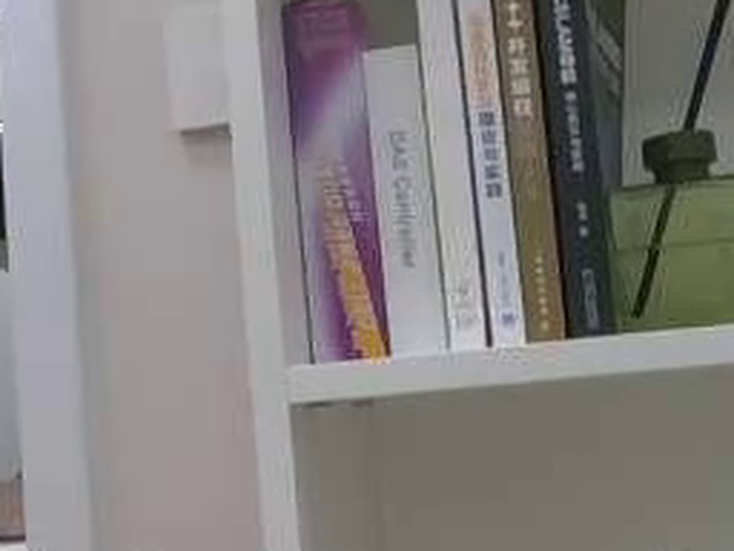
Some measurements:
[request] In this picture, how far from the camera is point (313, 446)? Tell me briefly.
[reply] Estimated at 23.0 in.
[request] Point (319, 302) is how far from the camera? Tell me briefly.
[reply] Maybe 23.8 in.
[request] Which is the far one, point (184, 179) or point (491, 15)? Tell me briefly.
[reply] Point (184, 179), it's more distant.
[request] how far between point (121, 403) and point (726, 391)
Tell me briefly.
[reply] Straight line: 16.5 in.
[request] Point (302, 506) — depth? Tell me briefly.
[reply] It's 21.5 in away.
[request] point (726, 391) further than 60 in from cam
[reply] No
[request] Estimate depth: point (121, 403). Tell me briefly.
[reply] It's 32.0 in away.
